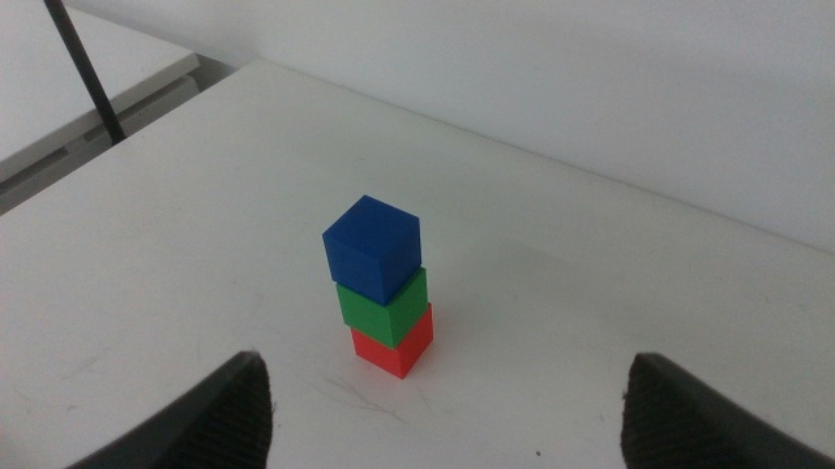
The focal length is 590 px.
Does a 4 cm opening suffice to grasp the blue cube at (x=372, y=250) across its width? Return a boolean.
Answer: False
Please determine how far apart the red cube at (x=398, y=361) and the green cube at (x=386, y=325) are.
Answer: 5.3 cm
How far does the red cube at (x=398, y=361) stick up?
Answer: 4.5 cm
